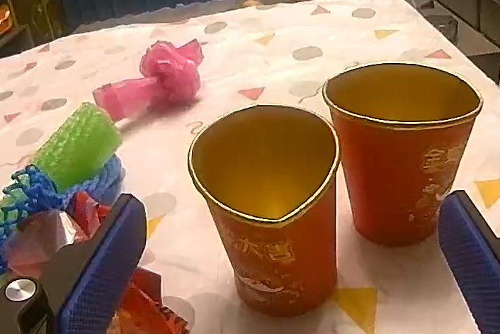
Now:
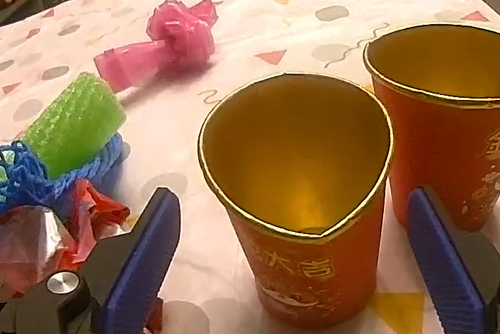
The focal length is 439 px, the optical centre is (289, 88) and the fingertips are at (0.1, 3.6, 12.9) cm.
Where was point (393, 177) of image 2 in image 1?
[349, 189]
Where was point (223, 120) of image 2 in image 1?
[206, 144]
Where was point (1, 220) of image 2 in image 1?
[22, 229]
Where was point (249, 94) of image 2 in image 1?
[227, 122]
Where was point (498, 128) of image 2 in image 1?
[432, 146]
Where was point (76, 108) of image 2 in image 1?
[80, 134]
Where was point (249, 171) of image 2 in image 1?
[230, 184]
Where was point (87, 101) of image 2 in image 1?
[90, 128]
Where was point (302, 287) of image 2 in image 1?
[269, 271]
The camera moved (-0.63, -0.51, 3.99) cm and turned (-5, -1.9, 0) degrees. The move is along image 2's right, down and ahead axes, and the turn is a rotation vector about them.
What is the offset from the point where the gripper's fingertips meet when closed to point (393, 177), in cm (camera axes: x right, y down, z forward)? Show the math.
Match in image 1: (349, 189)
Lens distortion: small
Without the rotation = (349, 189) rotated by (5, 1.9, 0) degrees = (363, 150)
Parallax in x = 363 − 393 = -30 px
Pixels from centre = 363 − 289 = 74 px
Depth = (focal length × move right − pixels from centre × move ahead) ÷ parallax = (439 × (-0.63) − 74 × 3.99) ÷ (-30) = (-276.57 − 295.26) ÷ (-30) = -571.83 ÷ (-30) = 19.1 cm
Right of the camera ≈ 4.7 cm
Down from the camera ≈ 4.0 cm
Offset = (right, down, depth) − fingertips = (4.7, 4.0, 19.1) − (0.1, 3.6, 12.9) = (4.6, 0.4, 6.2) cm
Between the fingers? no
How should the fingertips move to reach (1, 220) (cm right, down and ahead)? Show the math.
Match in image 1: (22, 229)
Lens distortion: too large to triangulate
Estimated depth ≈ 12.5 cm
Right of the camera ≈ -10.1 cm
Down from the camera ≈ 4.6 cm
Offset = (right, down, depth) − fingertips = (-10.1, 4.6, 12.5) − (0.1, 3.6, 12.9) = (-10.2, 1.0, -0.4) cm
Between the fingers? no
